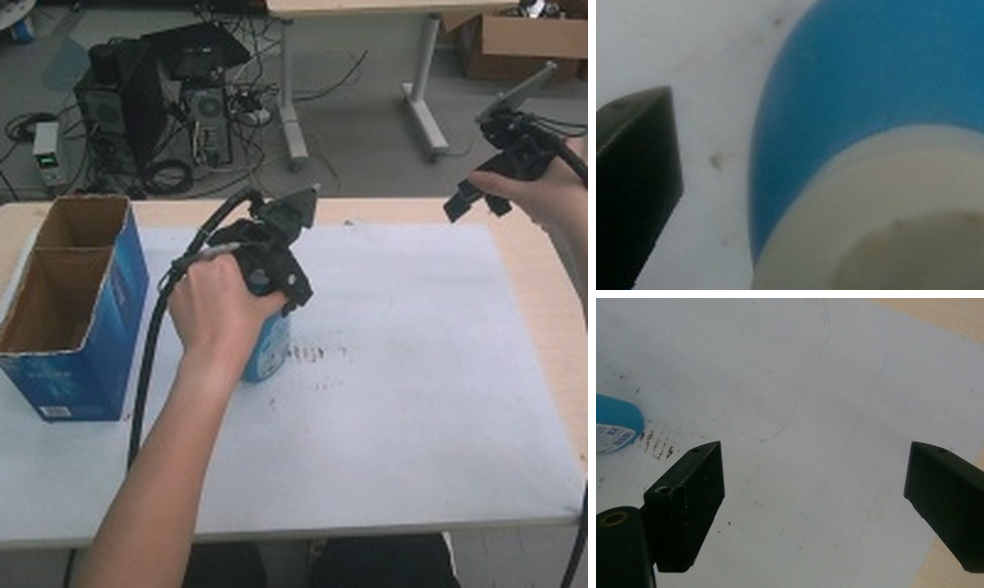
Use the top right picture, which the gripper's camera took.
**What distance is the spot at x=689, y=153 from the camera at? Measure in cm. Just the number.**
25.2

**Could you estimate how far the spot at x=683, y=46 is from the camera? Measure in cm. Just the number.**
23.9

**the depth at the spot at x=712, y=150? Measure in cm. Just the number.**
24.9

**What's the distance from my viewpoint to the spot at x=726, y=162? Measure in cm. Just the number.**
24.9

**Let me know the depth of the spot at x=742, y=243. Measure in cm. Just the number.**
25.7

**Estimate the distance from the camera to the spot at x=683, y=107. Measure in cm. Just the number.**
24.7

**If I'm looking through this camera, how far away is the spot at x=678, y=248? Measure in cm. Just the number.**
26.7

